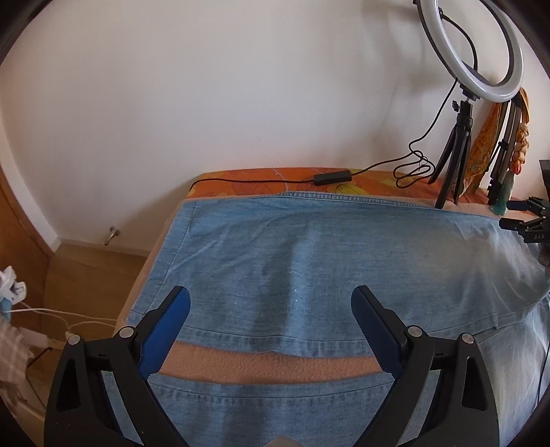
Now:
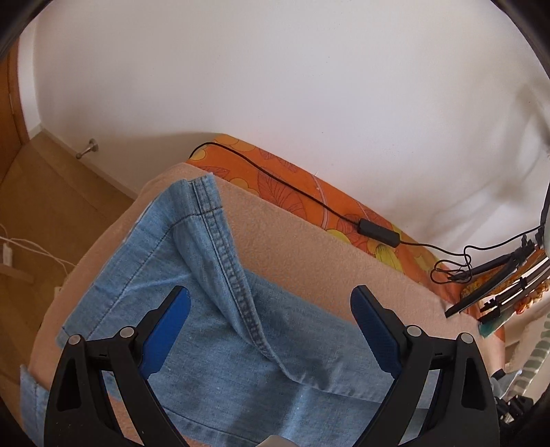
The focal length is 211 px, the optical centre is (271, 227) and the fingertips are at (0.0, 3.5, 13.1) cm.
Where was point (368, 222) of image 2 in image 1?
[321, 175]
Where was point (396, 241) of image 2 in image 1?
[348, 175]
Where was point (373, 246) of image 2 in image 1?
[333, 188]
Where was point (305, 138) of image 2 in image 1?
[253, 147]
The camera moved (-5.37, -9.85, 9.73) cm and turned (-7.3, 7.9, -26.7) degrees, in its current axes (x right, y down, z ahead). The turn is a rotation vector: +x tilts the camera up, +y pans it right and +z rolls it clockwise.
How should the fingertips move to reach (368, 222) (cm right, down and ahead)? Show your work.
In image 1: (321, 175)
Lens distortion: small
Corrected for the turn = (321, 175) rotated by (7.3, -7.9, 26.7) degrees = (317, 170)
Shift in y = 170 - 222 = -52 px
Pixels from centre = 170 - 227 = -57 px
Depth = (focal length * move down - pixels from centre * move ahead) / shift = (211 * (-9.85) - (-57) * 9.73) / (-52) = (-2078.35 - (-554.61)) / (-52) = -1523.74 / (-52) = 29.3 cm
Right of the camera: about 14.5 cm
Down from the camera: about -0.8 cm
From the fingertips = (right, down, depth) - fingertips = (14.5, -0.8, 29.3) - (0.0, 3.5, 13.1) = (14.5, -4.3, 16.2) cm
Is that point where the fingertips would close? no
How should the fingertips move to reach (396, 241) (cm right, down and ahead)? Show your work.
In image 1: (348, 175)
Lens distortion: large, but it mostly cancels out here
Corrected for the turn = (348, 175) rotated by (7.3, -7.9, 26.7) degrees = (340, 183)
Shift in y = 183 - 241 = -58 px
Pixels from centre = 183 - 227 = -44 px
Depth = (focal length * move down - pixels from centre * move ahead) / shift = (211 * (-9.85) - (-44) * 9.73) / (-58) = (-2078.35 - (-428.12)) / (-58) = -1650.23 / (-58) = 28.5 cm
Right of the camera: about 19.3 cm
Down from the camera: about 2.1 cm
From the fingertips = (right, down, depth) - fingertips = (19.3, 2.1, 28.5) - (0.0, 3.5, 13.1) = (19.3, -1.4, 15.4) cm
Is that point where the fingertips would close? no
